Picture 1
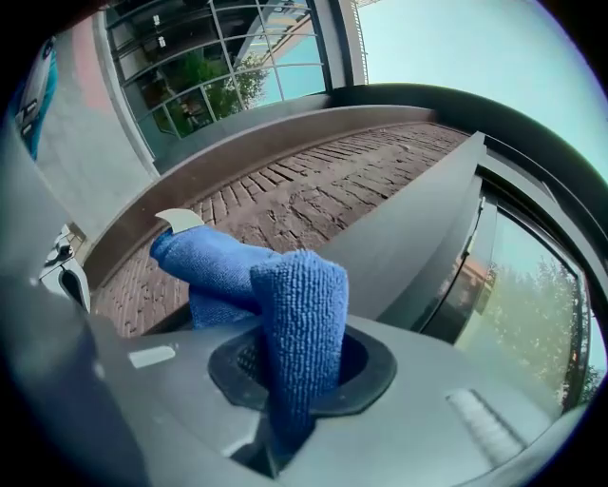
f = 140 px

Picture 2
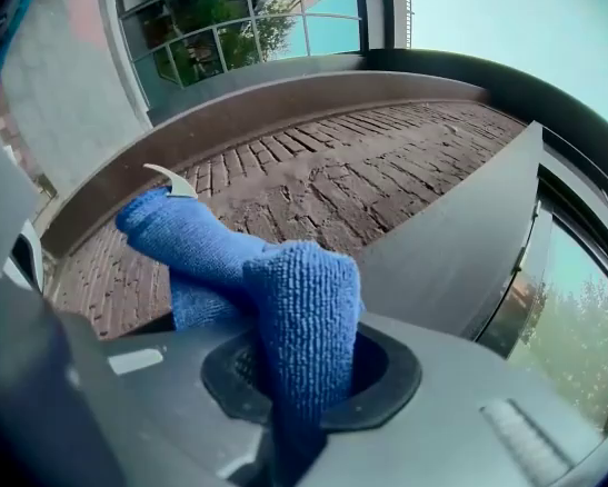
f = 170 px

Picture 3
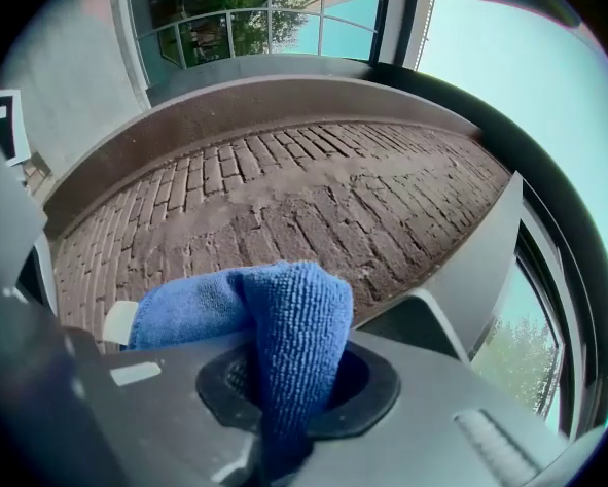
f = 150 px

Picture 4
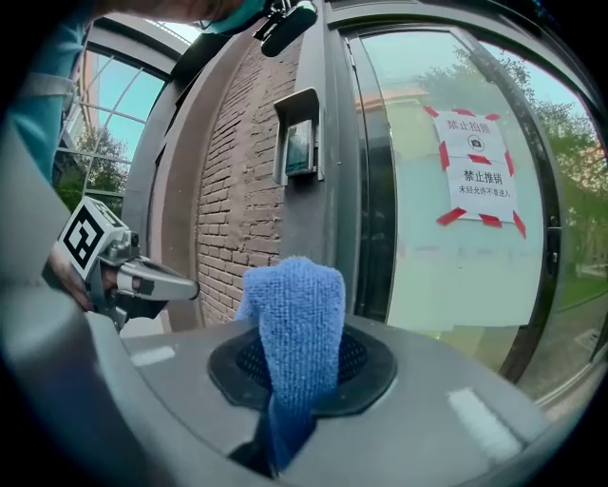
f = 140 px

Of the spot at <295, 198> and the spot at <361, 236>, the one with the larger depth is the spot at <361, 236>.
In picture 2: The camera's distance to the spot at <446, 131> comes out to 0.57 m.
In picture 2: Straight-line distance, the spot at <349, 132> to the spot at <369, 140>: 0.11 m.
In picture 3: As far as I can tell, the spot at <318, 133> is 0.64 m from the camera.
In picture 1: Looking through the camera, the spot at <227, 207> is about 0.59 m away.
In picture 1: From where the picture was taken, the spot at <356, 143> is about 0.87 m away.
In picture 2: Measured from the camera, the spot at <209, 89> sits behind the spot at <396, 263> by 2.15 m.
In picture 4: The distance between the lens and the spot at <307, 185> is 0.36 m.
